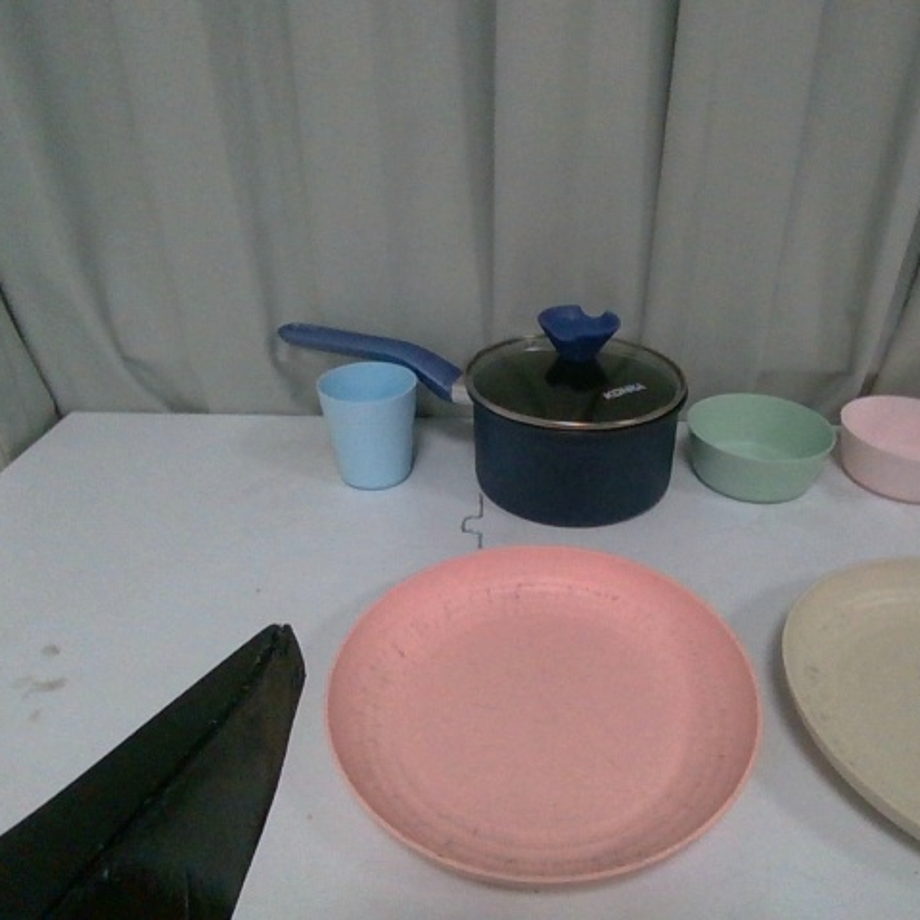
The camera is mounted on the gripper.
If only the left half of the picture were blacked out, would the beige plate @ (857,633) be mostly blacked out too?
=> No
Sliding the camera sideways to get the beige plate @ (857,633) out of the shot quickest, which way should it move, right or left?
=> Left
